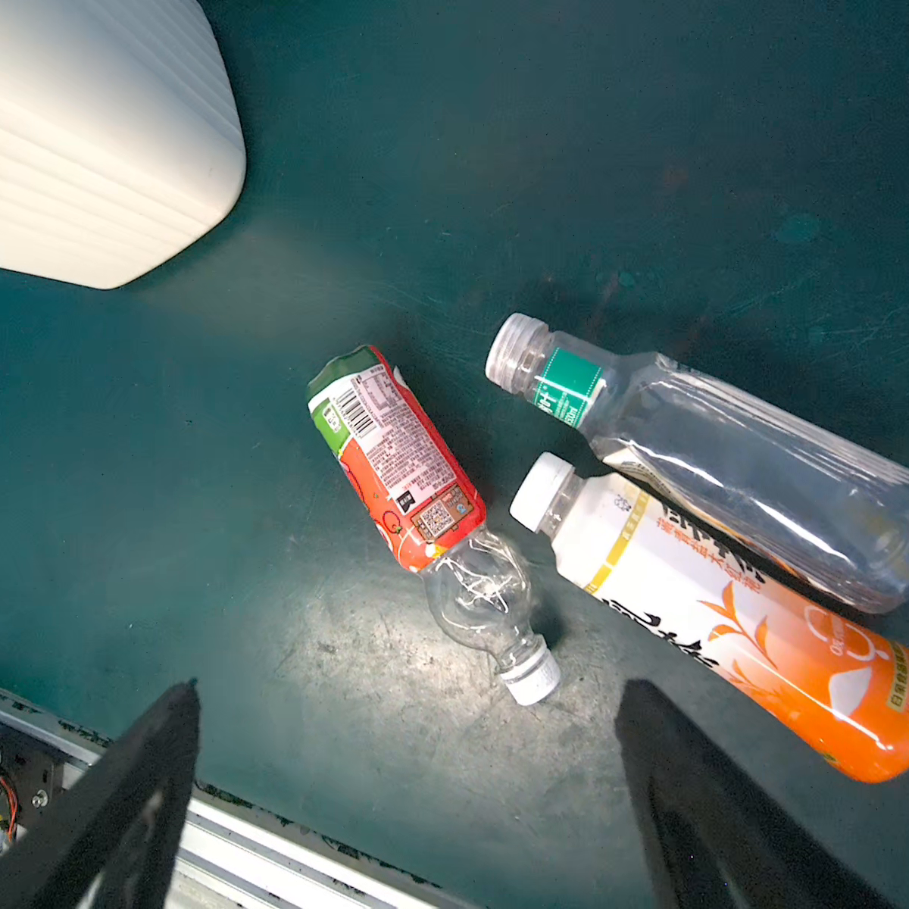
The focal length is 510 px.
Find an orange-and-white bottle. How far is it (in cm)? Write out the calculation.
Pixel: (854, 692)
Endpoints: (697, 660), (755, 566)
Apparent span = √((755 - 697)² + (660 - 566)²) = 110 px
Real span ≈ 4.9 cm
Distance from the camera = focal length × real span / apparent span = 510 × 4.9 / 110 = 22.7 cm
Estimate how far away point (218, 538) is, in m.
0.396
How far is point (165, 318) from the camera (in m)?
0.414
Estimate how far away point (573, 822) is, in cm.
30.4
